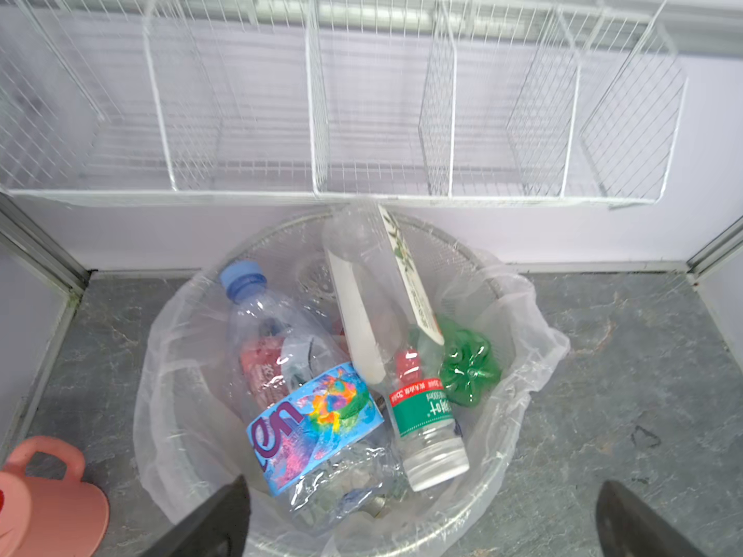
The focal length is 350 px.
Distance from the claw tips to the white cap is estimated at 5.5 in.
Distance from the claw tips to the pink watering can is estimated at 17.6 in.
